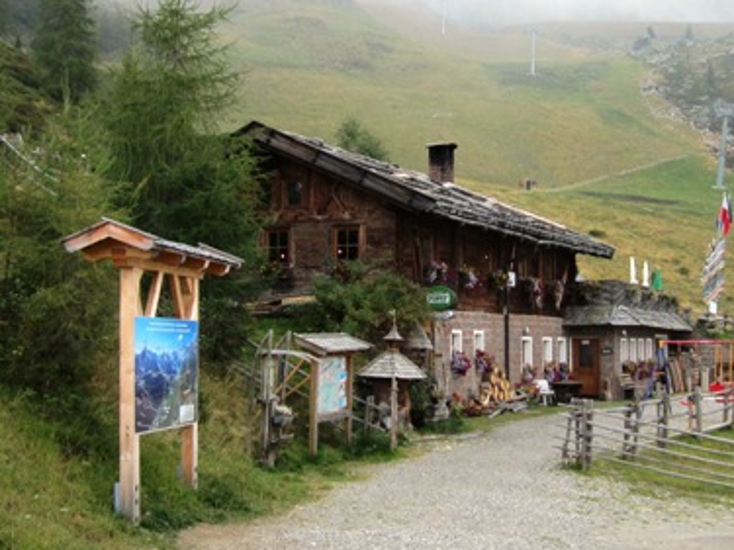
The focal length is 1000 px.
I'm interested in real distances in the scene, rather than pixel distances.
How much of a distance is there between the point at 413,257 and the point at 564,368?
9525mm

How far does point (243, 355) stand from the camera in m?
21.7

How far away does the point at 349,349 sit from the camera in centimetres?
2055

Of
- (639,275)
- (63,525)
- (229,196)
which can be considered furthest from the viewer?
(639,275)

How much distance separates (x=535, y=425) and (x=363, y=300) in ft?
20.7

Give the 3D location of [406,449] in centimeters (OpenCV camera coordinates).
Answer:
(89, 393, 2252)

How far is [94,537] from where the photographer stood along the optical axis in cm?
1159

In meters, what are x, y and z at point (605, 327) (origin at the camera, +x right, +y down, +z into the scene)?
(8.71, 1.93, 36.27)

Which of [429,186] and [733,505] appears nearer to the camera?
[733,505]

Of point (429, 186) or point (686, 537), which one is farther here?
point (429, 186)

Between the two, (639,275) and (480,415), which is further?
(639,275)

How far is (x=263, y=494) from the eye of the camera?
51.5 feet

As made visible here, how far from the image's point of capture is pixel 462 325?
29.8 m

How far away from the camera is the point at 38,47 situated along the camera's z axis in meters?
73.8

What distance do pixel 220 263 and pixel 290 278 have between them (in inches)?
611

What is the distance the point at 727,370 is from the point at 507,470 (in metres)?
22.7

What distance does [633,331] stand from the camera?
37.4 metres

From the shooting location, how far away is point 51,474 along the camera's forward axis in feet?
40.5

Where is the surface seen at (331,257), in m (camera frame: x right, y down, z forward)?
(-1.06, -0.53, 30.29)

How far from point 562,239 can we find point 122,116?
18.5m

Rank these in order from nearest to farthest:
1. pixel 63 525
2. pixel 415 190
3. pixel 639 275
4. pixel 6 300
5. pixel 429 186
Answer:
pixel 63 525 → pixel 6 300 → pixel 415 190 → pixel 429 186 → pixel 639 275

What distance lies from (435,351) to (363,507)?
1231 centimetres

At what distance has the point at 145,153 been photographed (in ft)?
72.3
